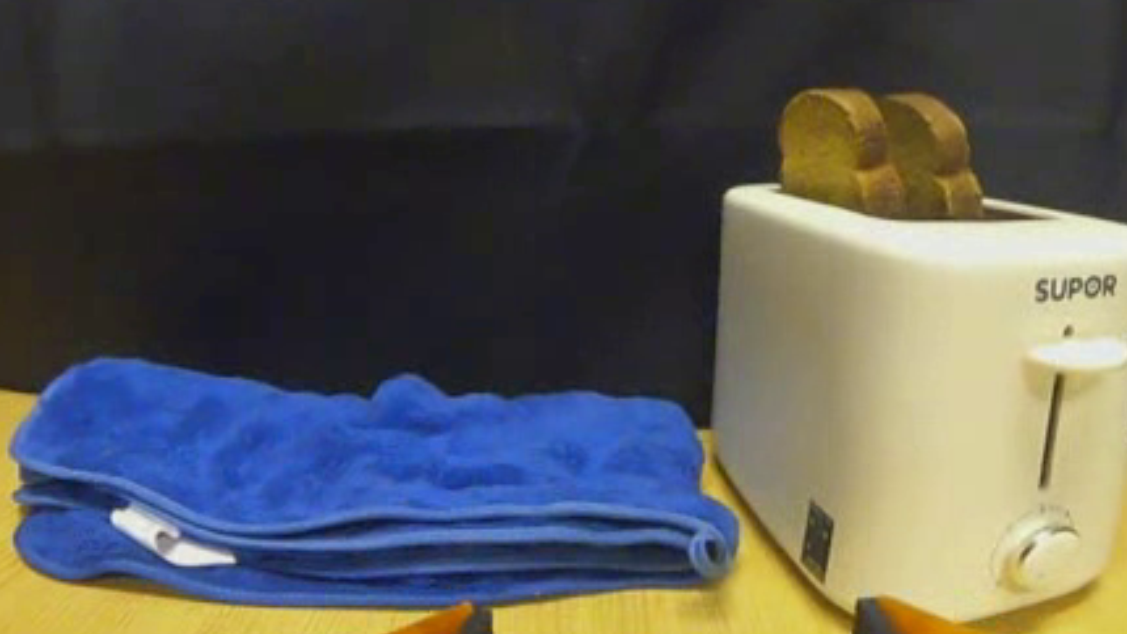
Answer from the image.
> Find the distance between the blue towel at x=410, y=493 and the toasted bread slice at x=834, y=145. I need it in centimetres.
23.7 centimeters
